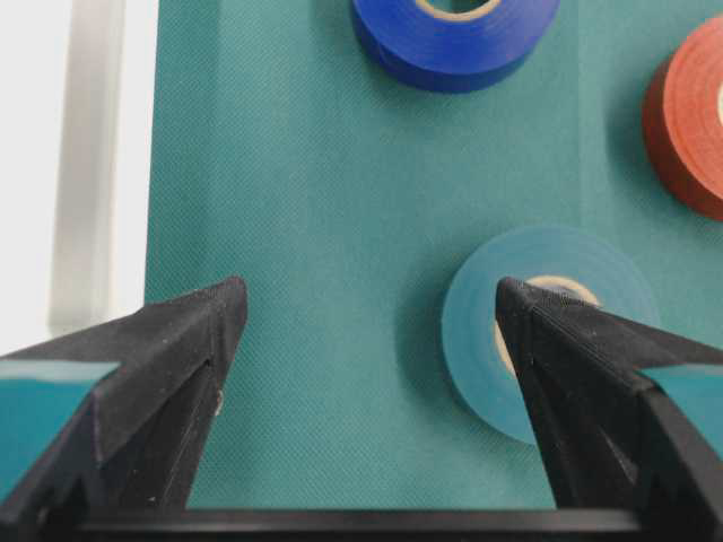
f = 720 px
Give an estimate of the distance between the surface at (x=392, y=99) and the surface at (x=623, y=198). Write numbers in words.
Four inches.
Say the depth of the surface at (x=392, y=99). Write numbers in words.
Ten inches.
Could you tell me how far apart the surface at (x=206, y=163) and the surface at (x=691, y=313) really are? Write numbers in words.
Seven inches.
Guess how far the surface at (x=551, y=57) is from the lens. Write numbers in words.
Ten inches.
